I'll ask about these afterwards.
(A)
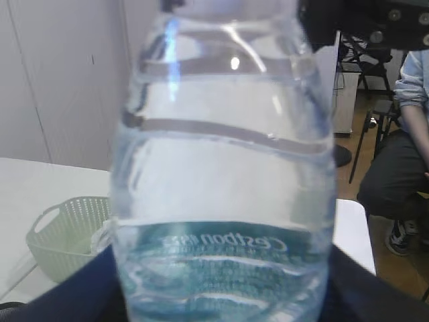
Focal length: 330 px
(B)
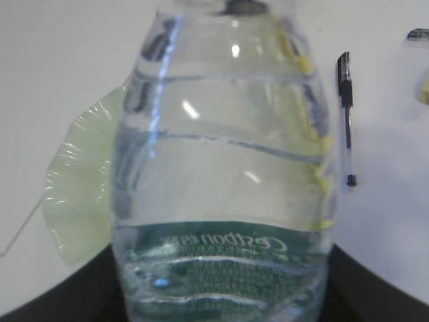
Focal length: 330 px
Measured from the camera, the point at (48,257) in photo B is 0.41 m away.
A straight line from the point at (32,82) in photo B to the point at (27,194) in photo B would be 0.23 m long.
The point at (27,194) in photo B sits 0.48 m from the camera.
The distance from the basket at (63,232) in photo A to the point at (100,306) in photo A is 0.64 m.
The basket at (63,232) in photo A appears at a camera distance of 0.64 m.
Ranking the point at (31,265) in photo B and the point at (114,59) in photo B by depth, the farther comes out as the point at (114,59) in photo B.
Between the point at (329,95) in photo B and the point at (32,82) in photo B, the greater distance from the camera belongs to the point at (32,82) in photo B.
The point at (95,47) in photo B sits 0.56 m from the camera.
